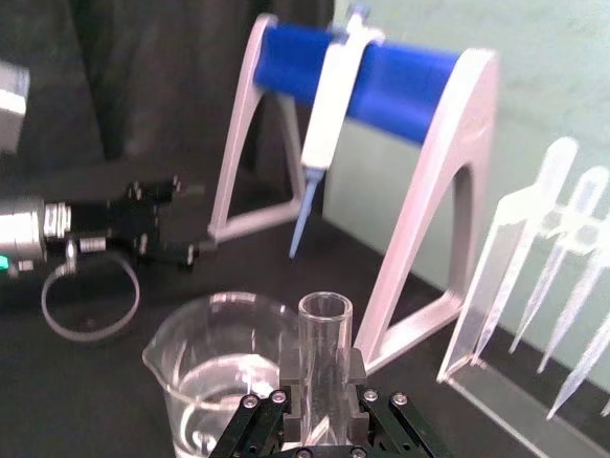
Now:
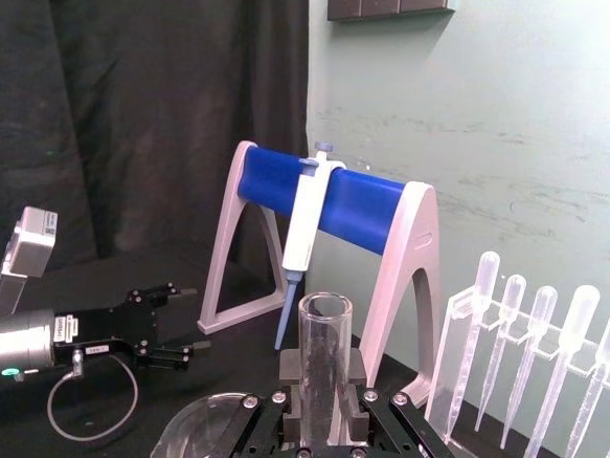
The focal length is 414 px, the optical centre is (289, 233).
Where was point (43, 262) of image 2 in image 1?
[14, 130]
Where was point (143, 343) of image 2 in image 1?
[143, 239]
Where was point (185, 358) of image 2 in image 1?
[189, 260]
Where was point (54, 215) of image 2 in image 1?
[26, 72]
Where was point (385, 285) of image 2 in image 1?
[423, 182]
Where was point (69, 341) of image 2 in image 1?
[61, 232]
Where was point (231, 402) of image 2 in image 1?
[234, 308]
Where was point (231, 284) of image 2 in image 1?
[245, 190]
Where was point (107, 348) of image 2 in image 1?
[103, 242]
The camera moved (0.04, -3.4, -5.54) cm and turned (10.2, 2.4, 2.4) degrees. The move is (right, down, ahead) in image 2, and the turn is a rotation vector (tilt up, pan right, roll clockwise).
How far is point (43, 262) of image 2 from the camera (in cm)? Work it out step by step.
Same point in image 1: (14, 130)
Lens distortion: small
With the camera's turn undone = (14, 130) rotated by (-10.2, -2.4, -2.4) degrees = (-7, 216)
Parallax in x = -7 − 43 = -50 px
Pixels from centre = -7 − 289 = -296 px
Depth = (focal length × move right − pixels from centre × move ahead) / parallax = (414 × 0.04 − (-296) × (-5.54)) / (-50) = (16.56 − 1639.84) / (-50) = -1623.28 / (-50) = 32.5 cm
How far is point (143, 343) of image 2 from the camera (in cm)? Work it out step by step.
Same point in image 1: (143, 239)
Lens distortion: small
With the camera's turn undone = (143, 239) rotated by (-10.2, -2.4, -2.4) degrees = (122, 321)
Parallax in y = 321 − 343 = -22 px
Pixels from centre = 321 − 233 = 88 px
Depth = (focal length × move down − pixels from centre × move ahead) / parallax = (414 × (-3.4) − 88 × (-5.54)) / (-22) = (-1407.6 − (-487.52)) / (-22) = -920.08 / (-22) = 41.8 cm
